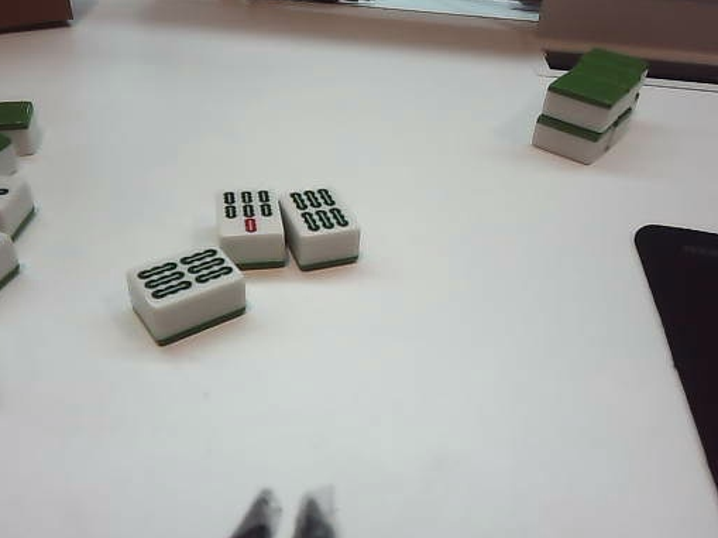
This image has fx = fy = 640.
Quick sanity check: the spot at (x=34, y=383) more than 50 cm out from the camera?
no

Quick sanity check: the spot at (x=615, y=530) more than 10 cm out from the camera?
yes

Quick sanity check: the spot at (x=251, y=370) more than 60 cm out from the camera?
no

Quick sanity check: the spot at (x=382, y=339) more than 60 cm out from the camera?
no

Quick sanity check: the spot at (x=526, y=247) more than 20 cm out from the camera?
yes

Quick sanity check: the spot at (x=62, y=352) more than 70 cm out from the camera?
no

